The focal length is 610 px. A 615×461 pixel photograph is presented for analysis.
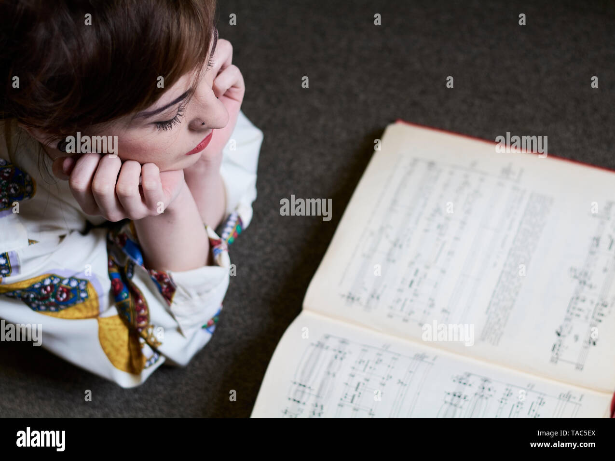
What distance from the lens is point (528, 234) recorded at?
2.50 feet

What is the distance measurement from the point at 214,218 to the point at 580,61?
2.16 ft

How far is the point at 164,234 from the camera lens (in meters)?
0.63

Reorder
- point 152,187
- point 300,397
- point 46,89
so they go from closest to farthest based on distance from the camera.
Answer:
point 46,89, point 152,187, point 300,397

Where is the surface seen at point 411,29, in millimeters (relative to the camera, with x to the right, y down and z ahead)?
(181, -352, 1066)

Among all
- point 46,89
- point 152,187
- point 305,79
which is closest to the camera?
point 46,89

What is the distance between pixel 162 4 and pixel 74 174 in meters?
0.18

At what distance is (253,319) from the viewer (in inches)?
30.3

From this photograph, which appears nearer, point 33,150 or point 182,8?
point 182,8

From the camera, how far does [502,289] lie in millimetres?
725

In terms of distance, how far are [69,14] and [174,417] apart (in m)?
0.47

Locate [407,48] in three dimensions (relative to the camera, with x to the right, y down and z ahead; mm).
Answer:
(171, -310, 1042)

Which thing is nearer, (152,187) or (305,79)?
(152,187)

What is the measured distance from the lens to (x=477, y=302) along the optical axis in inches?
28.3

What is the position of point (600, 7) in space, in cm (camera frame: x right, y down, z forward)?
(51, -39, 106)

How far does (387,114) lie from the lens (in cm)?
96

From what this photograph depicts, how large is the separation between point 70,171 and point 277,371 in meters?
0.30

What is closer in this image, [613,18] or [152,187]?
[152,187]

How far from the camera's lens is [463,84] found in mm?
984

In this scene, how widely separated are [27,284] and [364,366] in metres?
0.37

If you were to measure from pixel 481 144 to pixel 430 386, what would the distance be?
14.4 inches

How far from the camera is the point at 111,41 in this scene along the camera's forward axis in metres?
0.41

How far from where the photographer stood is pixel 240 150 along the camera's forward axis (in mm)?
815
